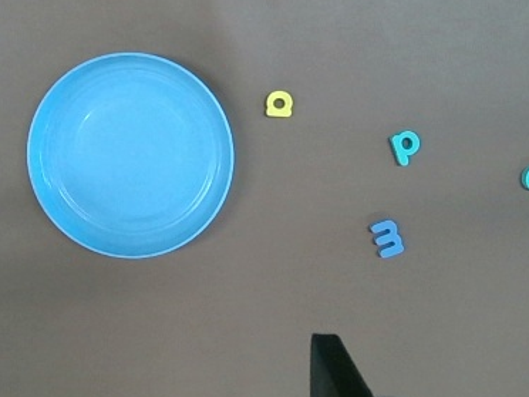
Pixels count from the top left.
**Question:** How far is the blue plate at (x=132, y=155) beyond where the jaws currently end, along the gripper axis? (in cm) Leave out the unit.
**Answer:** 38.2

**Question:** Should you shift left or right to be lined up with the blue plate?
**Answer:** left

